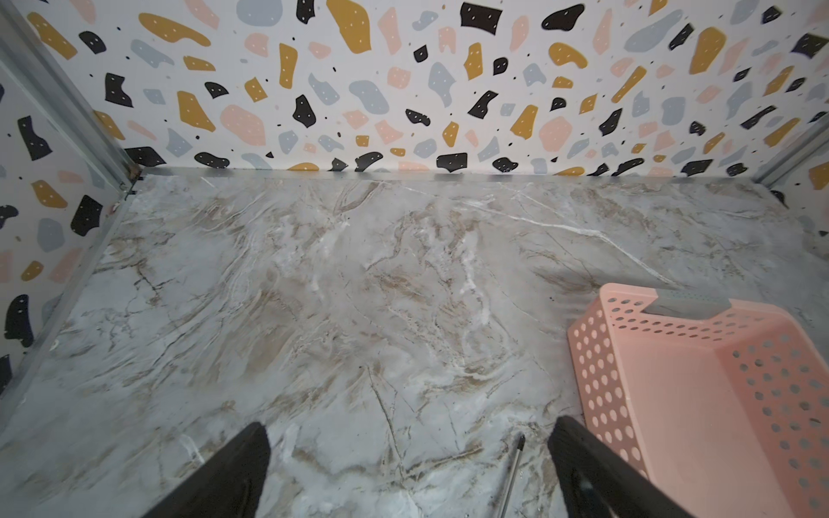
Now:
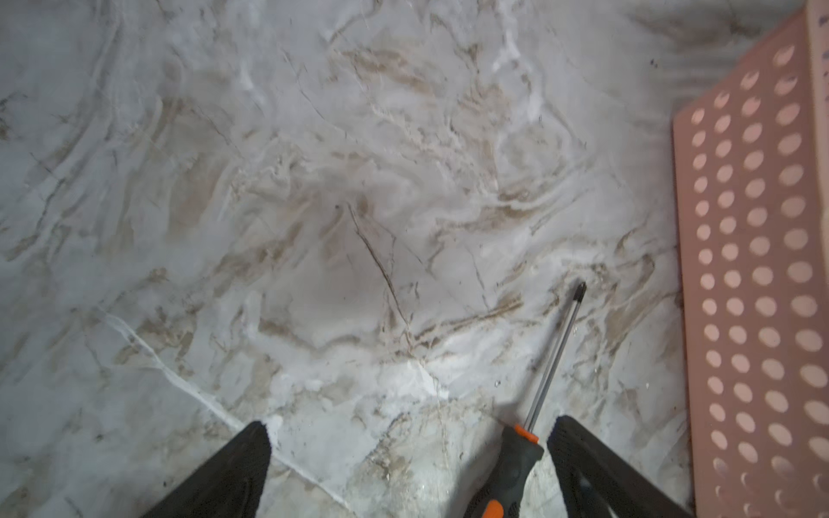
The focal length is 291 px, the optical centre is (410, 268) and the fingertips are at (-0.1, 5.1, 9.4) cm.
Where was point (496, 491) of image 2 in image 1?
out of view
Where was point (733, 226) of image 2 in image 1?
[601, 402]
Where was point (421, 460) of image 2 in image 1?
out of view
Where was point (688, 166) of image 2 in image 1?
[578, 361]
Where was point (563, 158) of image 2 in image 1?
[504, 348]
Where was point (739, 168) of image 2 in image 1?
[596, 367]
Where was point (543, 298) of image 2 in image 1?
[497, 446]
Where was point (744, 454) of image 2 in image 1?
out of view
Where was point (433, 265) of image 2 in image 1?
[421, 414]
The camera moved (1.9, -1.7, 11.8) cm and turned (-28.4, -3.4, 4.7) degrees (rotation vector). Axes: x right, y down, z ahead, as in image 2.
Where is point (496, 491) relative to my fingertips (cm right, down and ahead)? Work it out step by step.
Same point in image 1: out of view, so can't triangulate
Depth by eye: about 16.7 cm
Right of the camera: about 5.0 cm
Down from the camera: about 12.0 cm
From the fingertips = (right, down, depth) - fingertips = (5.0, 12.0, 16.7) - (-0.1, 5.1, 9.4) = (5.1, 6.9, 7.3) cm
Between the fingers? no
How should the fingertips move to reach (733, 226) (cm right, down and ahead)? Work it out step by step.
Same point in image 1: (601, 402)
Lens distortion: small
Without the rotation = (601, 402) rotated by (28.4, 3.4, -4.7) degrees = (614, 236)
Parallax in x = 614 - 733 = -119 px
Pixels from centre = 614 - 410 = 204 px
Depth = (focal length * move right - pixels from centre * move ahead) / parallax = (291 * 1.9 - 204 * 11.8) / (-119) = (552.9 - 2407.2) / (-119) = -1854.3 / (-119) = 15.6 cm
Right of the camera: about 17.4 cm
Down from the camera: about -2.1 cm
From the fingertips = (right, down, depth) - fingertips = (17.4, -2.1, 15.6) - (-0.1, 5.1, 9.4) = (17.5, -7.2, 6.2) cm
Between the fingers? no
